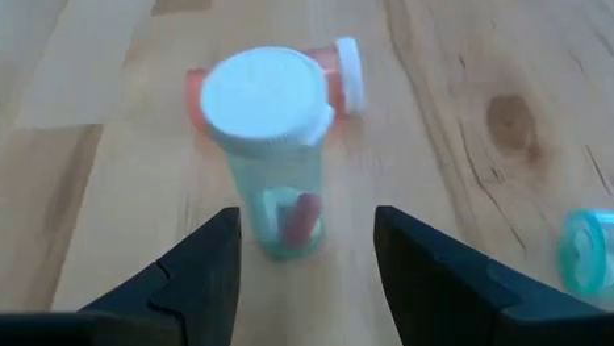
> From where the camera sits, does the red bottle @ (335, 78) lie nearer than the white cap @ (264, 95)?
No.
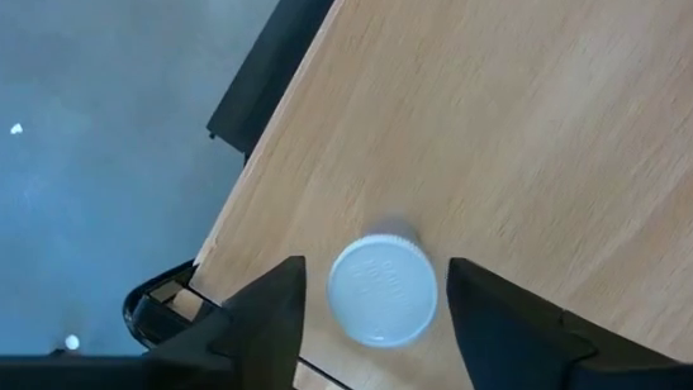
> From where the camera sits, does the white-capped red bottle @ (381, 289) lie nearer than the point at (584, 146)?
Yes.
